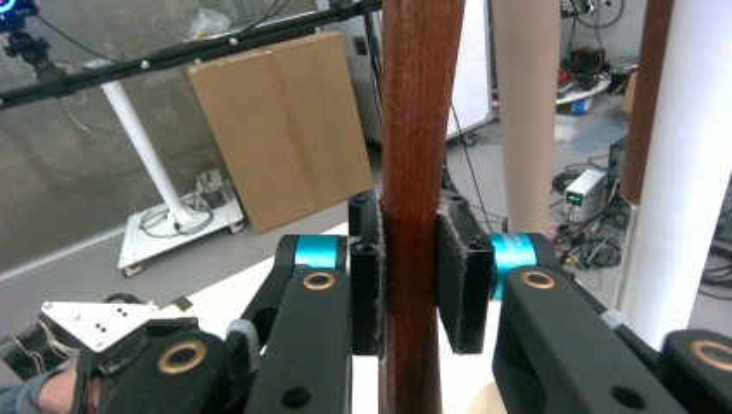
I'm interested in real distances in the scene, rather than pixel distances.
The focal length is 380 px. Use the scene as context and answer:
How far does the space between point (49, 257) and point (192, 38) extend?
165.3 cm

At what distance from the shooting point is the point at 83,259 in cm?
222.5

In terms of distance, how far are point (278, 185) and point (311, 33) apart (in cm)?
79.0

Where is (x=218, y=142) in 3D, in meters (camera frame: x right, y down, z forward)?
(-0.704, -0.302, 1.782)

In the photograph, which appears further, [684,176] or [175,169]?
[175,169]

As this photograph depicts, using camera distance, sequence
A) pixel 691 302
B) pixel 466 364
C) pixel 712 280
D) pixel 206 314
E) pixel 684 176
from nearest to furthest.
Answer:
pixel 684 176 < pixel 691 302 < pixel 466 364 < pixel 206 314 < pixel 712 280

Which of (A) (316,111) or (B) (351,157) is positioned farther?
(B) (351,157)

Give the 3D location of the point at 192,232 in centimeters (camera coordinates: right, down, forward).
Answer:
(-94.7, 14.3, 203.7)

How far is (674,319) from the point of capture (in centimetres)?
12.5

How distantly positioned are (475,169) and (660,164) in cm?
216.9

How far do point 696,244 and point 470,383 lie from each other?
1.192 feet

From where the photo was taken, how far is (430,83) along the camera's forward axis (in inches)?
3.03

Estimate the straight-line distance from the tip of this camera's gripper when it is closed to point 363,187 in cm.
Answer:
208.7

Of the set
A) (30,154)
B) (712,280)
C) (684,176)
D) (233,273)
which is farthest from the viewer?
(30,154)

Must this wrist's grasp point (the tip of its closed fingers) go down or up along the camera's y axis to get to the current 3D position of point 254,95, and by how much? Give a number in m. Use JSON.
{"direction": "up", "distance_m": 0.522}

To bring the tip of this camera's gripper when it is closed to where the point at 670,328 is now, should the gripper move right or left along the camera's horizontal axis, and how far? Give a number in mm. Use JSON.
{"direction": "right", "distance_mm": 95}

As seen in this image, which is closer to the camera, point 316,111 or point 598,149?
point 316,111

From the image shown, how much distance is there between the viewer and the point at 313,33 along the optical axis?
1.891 meters

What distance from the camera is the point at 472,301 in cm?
7.7

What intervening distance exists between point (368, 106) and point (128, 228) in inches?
65.11

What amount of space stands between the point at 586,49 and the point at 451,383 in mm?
3138

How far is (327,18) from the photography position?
1165 mm

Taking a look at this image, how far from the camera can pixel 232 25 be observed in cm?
204.9

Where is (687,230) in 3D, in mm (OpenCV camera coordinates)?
(94, 7, 109)

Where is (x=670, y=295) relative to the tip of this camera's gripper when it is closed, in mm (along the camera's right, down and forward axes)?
(90, 23, 9)

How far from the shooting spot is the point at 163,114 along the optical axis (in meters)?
2.225

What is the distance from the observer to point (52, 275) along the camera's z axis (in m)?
2.142
